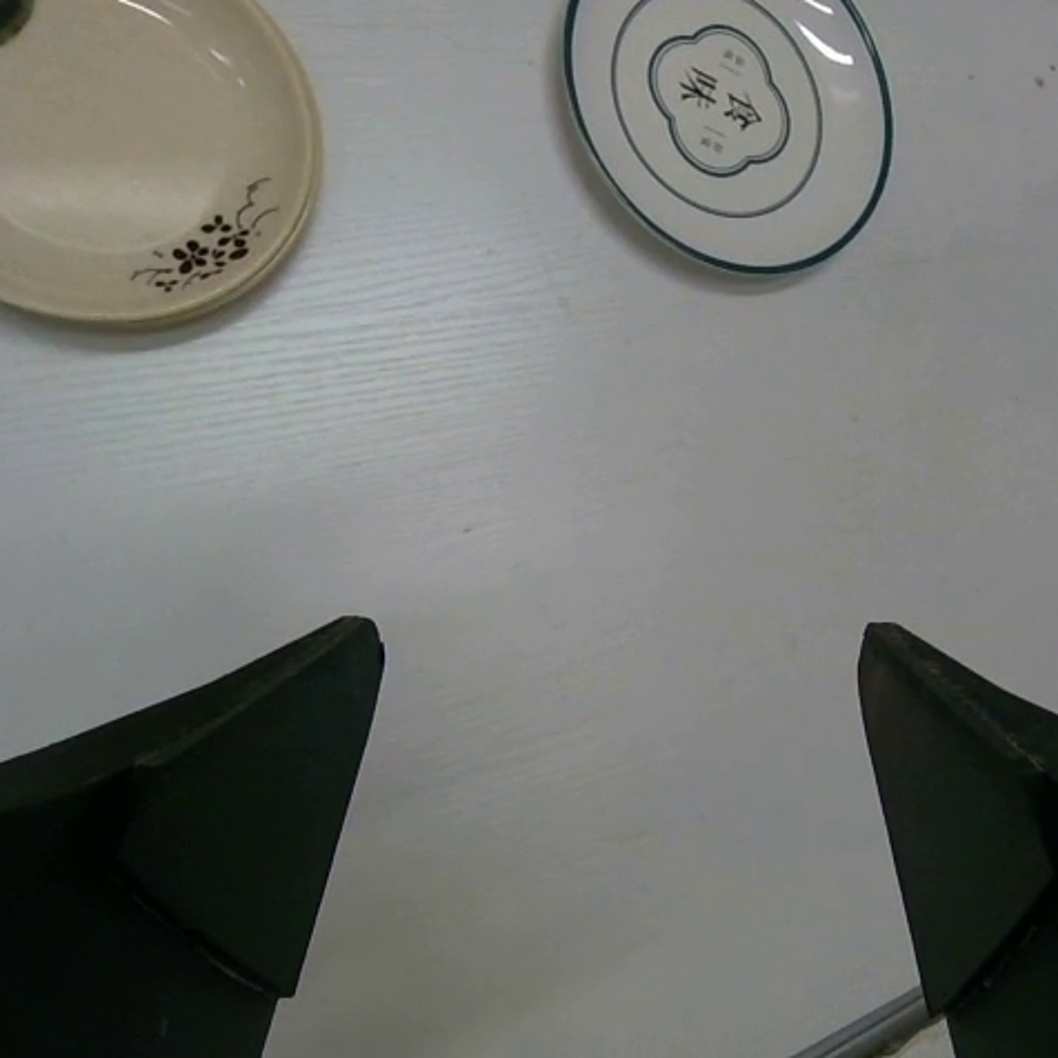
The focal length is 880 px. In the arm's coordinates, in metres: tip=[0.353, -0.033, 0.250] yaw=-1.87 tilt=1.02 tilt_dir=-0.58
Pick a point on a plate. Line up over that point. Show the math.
Plate: at (734, 116)
Going straight down, the gripper lands at: (404, 620)
Offset right in the picture ~ 0.150 m
Offset up in the picture ~ 0.249 m
Picture right, in the arm's axes = (cos(yaw), sin(yaw)) = (cos(-1.87), sin(-1.87)) = (-0.295, -0.956)
Picture up, in the arm's axes = (-sin(yaw), cos(yaw)) = (0.956, -0.295)
Move = offset right * picture right + offset up * picture up = 0.150 * (-0.295, -0.956) + 0.249 * (0.956, -0.295) = (0.194, -0.217) m
Target = tip + move = (0.353, -0.033) + (0.194, -0.217) = (0.547, -0.250) m
Length of the move = sqrt(0.194**2 + (-0.217)**2) = 0.291 m
Lined up already (within 0.02 m)? 0.291 >= 0.02, so no
